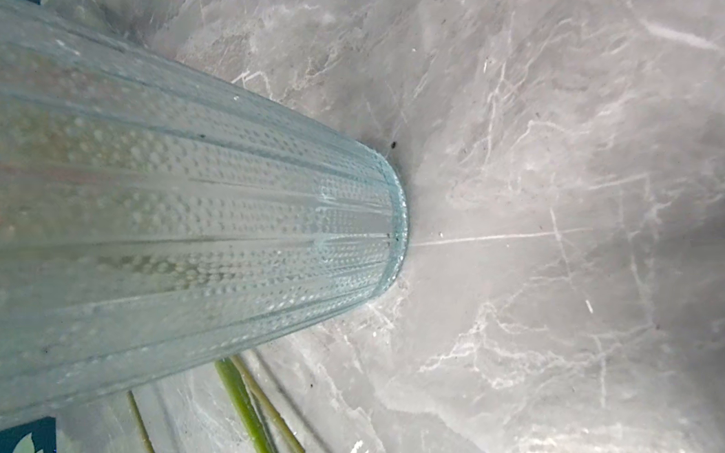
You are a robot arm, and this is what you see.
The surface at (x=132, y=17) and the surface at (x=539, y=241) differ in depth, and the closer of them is the surface at (x=539, y=241).
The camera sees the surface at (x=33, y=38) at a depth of 118 mm.
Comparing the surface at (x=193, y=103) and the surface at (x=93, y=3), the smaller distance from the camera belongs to the surface at (x=193, y=103).
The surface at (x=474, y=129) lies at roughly 166 mm from the camera.
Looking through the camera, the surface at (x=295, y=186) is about 155 mm away.
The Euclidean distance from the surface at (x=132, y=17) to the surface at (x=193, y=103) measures 377 mm.
